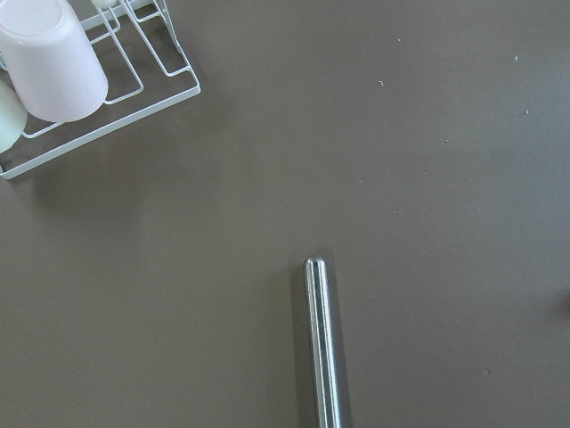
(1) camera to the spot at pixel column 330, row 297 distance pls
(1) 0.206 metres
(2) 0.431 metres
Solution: (2) 0.431 metres
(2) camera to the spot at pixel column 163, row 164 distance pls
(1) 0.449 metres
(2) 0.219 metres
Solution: (1) 0.449 metres
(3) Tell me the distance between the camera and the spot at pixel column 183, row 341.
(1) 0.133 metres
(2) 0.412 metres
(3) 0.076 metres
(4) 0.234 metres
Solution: (2) 0.412 metres
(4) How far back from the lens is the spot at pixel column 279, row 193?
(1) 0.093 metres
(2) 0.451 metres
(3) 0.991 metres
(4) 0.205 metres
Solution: (2) 0.451 metres
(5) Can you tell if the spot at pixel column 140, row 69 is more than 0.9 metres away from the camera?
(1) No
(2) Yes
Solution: (1) No
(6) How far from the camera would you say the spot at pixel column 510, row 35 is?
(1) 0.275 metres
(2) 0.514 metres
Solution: (2) 0.514 metres
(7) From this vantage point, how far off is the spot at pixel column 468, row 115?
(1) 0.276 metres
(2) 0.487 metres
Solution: (2) 0.487 metres
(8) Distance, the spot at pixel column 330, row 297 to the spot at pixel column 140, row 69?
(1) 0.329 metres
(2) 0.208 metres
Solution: (1) 0.329 metres
